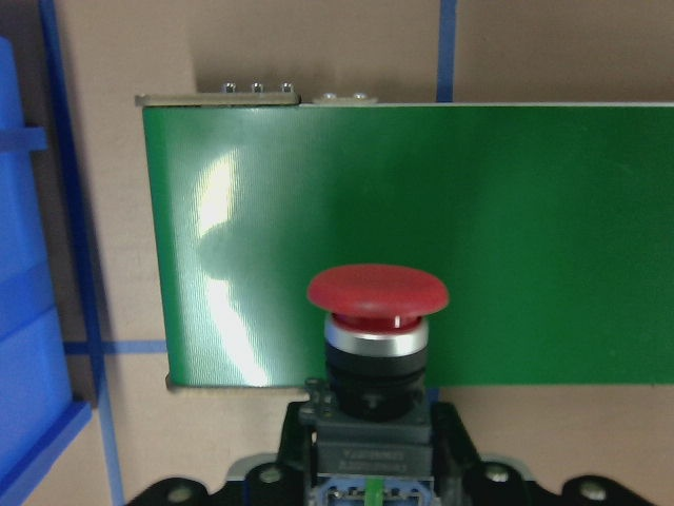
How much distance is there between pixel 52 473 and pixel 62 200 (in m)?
0.21

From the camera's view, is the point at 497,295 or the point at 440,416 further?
the point at 497,295

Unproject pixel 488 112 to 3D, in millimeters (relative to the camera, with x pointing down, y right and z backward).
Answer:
(-70, 72, -238)

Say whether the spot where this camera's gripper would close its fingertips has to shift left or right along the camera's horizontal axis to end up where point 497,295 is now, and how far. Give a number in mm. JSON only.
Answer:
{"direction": "right", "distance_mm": 72}

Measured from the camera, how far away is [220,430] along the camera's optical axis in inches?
14.20

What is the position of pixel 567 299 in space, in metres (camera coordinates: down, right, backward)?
(0.024, 0.122, -0.261)

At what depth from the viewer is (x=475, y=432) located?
0.36 meters

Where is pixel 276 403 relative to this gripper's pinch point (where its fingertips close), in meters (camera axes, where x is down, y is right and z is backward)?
(0.050, -0.058, -0.195)

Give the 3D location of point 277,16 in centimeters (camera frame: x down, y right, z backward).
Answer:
(-14.2, -3.7, -29.0)

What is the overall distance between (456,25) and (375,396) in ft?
0.79

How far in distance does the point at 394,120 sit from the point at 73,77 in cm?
20.4

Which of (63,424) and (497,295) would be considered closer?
(497,295)

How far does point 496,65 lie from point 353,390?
0.24 meters

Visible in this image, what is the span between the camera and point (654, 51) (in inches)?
11.61

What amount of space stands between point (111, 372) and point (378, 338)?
0.921 feet

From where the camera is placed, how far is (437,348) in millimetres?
268

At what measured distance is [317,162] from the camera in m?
0.24

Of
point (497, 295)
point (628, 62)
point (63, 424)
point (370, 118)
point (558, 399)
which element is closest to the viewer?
point (370, 118)

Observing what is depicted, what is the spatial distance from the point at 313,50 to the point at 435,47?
74mm

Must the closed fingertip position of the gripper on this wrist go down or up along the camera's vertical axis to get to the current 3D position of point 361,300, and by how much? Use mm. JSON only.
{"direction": "up", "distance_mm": 44}

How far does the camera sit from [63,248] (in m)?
0.33

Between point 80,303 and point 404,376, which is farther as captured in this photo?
point 80,303

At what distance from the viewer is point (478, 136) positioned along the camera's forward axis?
0.791 feet

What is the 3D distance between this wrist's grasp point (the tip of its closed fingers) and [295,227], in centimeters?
12.2

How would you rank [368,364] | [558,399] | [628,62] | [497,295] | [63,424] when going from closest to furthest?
1. [368,364]
2. [497,295]
3. [628,62]
4. [63,424]
5. [558,399]

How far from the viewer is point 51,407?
32.1 cm

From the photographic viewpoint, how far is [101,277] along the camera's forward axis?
1.084 ft
